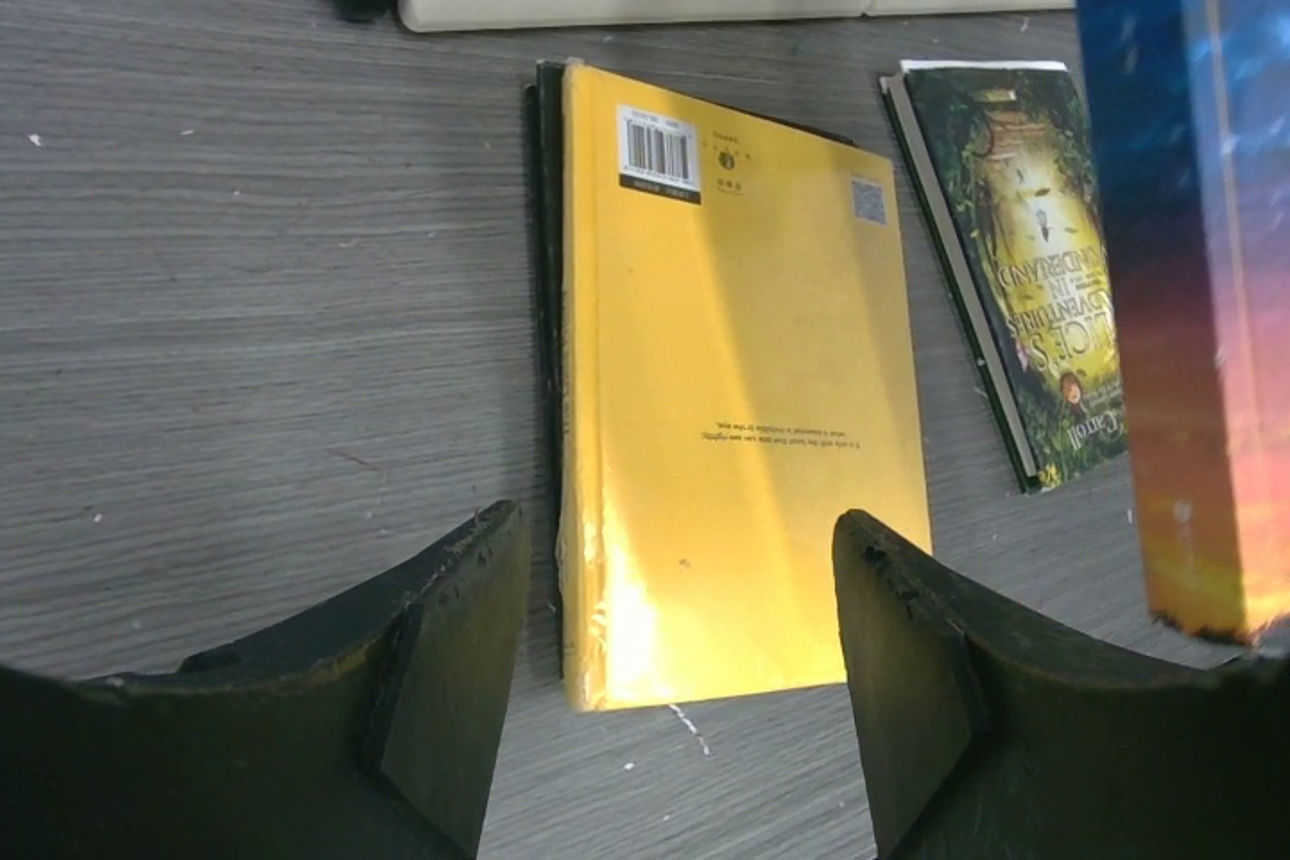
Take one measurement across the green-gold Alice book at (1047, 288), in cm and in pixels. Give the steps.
Real size: about 21.9 cm
Edges: (970, 62), (1107, 461)
Size in the image = sqrt((1107 - 970)^2 + (461 - 62)^2) = 422 px
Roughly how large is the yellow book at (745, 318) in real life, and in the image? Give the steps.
Real size: about 21.2 cm
Edges: (741, 692), (748, 115)
Size in the image = sqrt((748 - 741)^2 + (692 - 115)^2) = 577 px
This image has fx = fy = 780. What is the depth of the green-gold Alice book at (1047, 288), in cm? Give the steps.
Depth = focal length * real size / size in the image = 780 * 21.9 / 422 = 40.5 cm
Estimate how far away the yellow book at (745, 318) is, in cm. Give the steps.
Depth = focal length * real size / size in the image = 780 * 21.2 / 577 = 28.7 cm
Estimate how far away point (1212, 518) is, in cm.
15.3
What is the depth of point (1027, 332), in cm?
38.4
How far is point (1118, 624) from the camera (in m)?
0.401
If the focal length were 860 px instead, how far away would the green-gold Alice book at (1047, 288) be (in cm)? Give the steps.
Depth = focal length * real size / size in the image = 860 * 21.9 / 422 = 44.6 cm
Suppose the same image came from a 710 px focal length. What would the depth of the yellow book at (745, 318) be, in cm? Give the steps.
Depth = focal length * real size / size in the image = 710 * 21.2 / 577 = 26.1 cm
